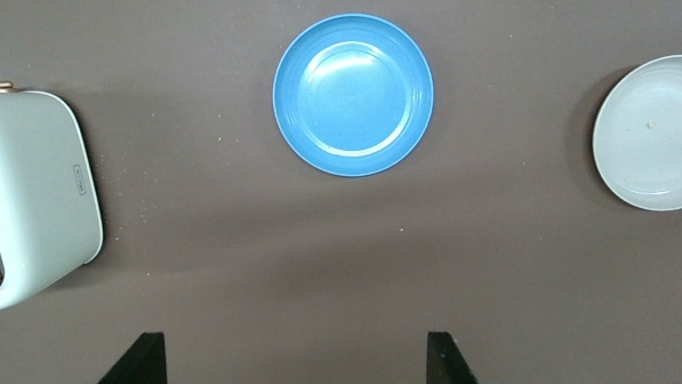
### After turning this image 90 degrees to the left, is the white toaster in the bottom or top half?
bottom

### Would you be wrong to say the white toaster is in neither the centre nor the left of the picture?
yes

